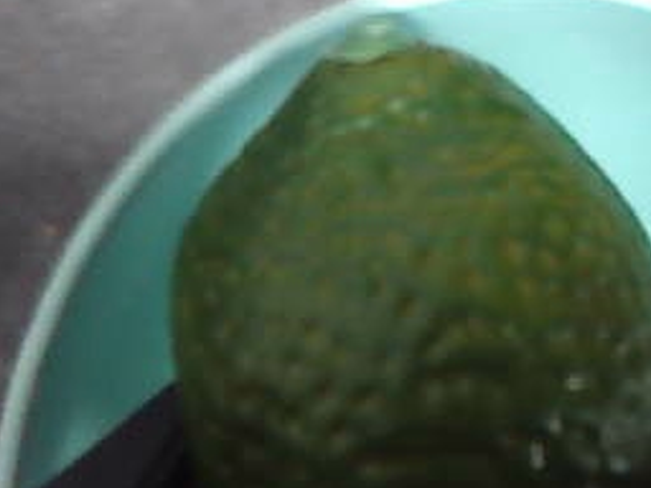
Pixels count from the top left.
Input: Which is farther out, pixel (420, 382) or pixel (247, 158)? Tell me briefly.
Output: Comparing pixel (247, 158) and pixel (420, 382), the more distant object is pixel (247, 158).
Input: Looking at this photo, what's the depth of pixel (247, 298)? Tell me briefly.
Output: The camera is separated from pixel (247, 298) by 9.5 cm.
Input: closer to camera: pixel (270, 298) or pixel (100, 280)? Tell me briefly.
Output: Weighing pixel (270, 298) against pixel (100, 280) for camera distance, the nearer is pixel (270, 298).
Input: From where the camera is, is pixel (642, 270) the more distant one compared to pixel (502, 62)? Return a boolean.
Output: false
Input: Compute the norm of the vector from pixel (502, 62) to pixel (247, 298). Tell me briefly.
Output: In the real scene, pixel (502, 62) and pixel (247, 298) are separated by 7.4 cm, point to point.
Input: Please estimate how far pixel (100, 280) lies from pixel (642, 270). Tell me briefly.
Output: The segment joining pixel (100, 280) and pixel (642, 270) has a length of 6.9 cm.
